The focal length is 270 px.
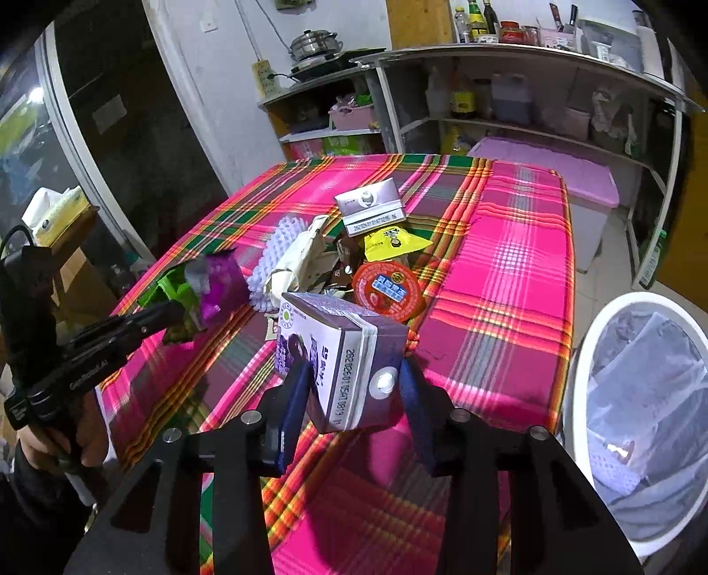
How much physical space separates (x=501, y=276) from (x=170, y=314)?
10.27 inches

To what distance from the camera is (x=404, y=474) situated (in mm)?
120

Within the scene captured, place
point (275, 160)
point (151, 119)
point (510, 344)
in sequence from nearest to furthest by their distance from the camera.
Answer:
1. point (510, 344)
2. point (275, 160)
3. point (151, 119)

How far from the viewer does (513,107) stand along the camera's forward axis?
2.360ft

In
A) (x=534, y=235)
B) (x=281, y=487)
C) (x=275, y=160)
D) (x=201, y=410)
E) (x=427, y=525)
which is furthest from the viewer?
(x=275, y=160)

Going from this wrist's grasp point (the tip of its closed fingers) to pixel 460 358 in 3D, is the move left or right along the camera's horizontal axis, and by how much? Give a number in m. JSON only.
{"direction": "right", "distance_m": 0.066}

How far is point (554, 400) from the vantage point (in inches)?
4.67

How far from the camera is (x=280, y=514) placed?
116mm

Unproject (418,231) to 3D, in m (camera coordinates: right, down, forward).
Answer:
(0.064, -0.064, 0.256)

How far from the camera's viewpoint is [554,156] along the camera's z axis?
669 millimetres

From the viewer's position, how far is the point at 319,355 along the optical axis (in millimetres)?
112

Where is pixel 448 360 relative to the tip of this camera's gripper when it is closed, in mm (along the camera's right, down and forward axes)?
(59, 3, 31)

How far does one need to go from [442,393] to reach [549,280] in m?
0.15

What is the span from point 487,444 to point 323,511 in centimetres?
10.7

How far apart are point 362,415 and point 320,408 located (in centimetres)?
1.9

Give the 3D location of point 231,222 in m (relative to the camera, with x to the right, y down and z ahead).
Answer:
(-0.202, -0.125, 0.414)

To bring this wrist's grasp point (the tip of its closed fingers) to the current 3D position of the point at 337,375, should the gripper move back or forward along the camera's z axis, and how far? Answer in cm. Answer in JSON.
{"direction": "back", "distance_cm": 2.6}

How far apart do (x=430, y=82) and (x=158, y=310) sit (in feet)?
4.00

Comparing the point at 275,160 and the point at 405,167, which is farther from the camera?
the point at 275,160

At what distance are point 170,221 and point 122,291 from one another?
77.05 inches

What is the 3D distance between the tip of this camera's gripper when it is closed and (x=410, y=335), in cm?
6.4

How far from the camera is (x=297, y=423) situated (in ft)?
0.28

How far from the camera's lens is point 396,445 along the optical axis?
133 mm

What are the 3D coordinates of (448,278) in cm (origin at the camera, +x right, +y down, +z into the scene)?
(7.5, -1.5, 20.4)

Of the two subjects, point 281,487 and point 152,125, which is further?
point 152,125

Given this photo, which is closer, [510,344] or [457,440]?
[457,440]

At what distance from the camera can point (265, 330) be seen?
0.22 metres
